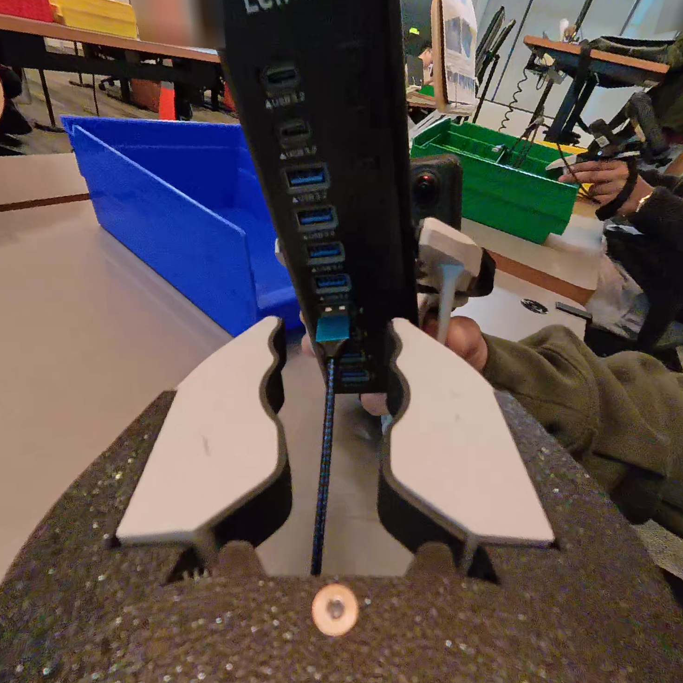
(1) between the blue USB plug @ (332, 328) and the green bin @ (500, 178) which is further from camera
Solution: The green bin
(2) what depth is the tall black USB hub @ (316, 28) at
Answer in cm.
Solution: 9.6 cm
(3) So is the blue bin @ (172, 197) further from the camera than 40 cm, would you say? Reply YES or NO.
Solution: NO
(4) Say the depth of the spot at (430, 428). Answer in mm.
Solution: 81 mm
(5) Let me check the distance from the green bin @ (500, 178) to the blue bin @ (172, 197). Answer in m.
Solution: 0.566 m
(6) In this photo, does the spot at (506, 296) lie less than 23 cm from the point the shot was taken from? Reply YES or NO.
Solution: NO
